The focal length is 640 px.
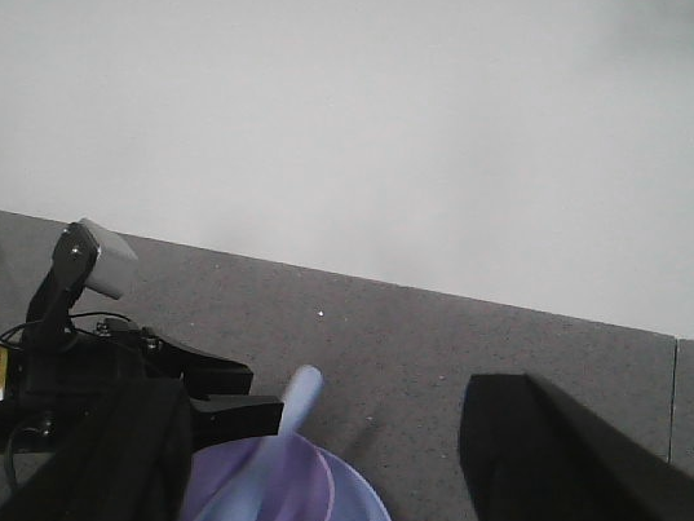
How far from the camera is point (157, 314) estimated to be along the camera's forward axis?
2.305ft

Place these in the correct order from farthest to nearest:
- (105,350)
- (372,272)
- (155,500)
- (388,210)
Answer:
1. (372,272)
2. (388,210)
3. (105,350)
4. (155,500)

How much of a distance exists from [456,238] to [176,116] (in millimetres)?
366

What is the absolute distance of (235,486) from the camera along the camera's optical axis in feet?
1.379

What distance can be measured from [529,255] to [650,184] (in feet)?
0.425

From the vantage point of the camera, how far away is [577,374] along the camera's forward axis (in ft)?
1.902

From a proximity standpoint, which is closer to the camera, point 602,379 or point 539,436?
point 539,436

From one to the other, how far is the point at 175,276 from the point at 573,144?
1.557ft

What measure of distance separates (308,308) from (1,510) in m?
0.625

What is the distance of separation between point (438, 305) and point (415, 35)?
277mm

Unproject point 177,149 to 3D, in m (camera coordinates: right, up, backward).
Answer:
(-0.210, 0.139, -0.788)

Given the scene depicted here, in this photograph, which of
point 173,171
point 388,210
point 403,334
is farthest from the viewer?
point 173,171

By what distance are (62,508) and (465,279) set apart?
0.640 meters

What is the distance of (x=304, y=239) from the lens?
30.18 inches

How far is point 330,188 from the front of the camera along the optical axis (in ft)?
2.351

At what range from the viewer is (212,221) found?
2.683ft

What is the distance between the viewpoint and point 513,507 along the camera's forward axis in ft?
0.276

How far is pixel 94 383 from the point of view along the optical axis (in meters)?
0.329

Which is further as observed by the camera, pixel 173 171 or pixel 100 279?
pixel 173 171

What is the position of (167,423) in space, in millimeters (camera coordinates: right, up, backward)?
(-26, -24, -93)

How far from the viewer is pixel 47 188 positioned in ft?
3.044

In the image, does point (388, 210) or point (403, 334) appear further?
point (388, 210)

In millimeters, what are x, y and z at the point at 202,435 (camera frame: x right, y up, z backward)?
(-76, -92, -336)
